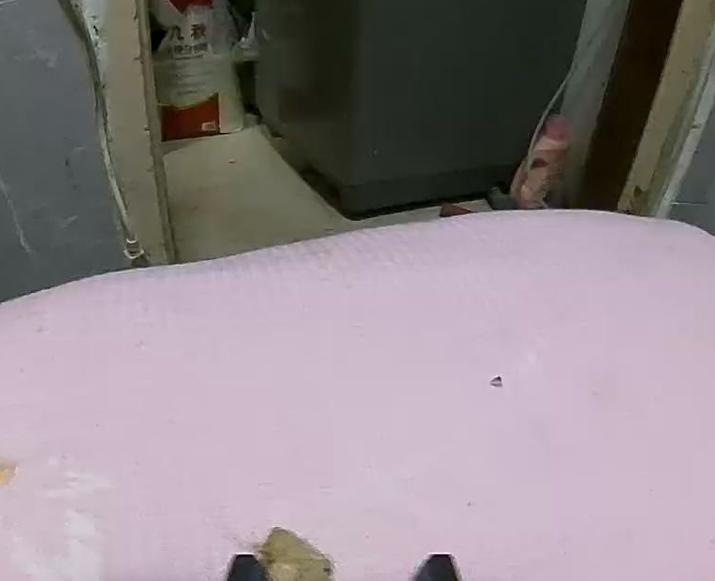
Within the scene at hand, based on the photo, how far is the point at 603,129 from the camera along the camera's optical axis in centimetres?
85.4

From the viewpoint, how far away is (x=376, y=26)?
2.838 feet

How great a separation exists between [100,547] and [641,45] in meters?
0.90

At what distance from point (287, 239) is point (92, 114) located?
2.098 feet

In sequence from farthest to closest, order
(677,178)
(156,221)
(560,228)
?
1. (677,178)
2. (156,221)
3. (560,228)

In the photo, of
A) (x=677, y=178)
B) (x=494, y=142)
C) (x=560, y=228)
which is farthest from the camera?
(x=494, y=142)

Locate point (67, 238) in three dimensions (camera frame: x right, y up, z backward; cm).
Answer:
(-27.8, 6.3, -51.1)

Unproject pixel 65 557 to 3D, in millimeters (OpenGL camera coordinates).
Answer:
(-63, -54, -102)

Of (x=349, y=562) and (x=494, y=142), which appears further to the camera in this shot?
(x=494, y=142)

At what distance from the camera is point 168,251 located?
602 millimetres

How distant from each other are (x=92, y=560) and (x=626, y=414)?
0.468ft

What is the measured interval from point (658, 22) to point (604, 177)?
0.932 feet

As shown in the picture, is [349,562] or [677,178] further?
[677,178]

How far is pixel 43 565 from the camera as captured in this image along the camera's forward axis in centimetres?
10.0

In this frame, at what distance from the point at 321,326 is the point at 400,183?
0.98 meters

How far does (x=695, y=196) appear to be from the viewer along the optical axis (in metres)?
0.82

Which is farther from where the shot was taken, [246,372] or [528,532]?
[246,372]

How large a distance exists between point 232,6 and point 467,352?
1395 millimetres

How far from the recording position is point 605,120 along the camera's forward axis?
0.85 m

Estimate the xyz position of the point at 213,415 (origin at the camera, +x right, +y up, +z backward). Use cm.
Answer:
(-3.6, -3.0, -13.6)

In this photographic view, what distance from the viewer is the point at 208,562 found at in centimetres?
10.7

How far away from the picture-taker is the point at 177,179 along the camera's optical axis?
1248mm

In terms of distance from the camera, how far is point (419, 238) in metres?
0.21
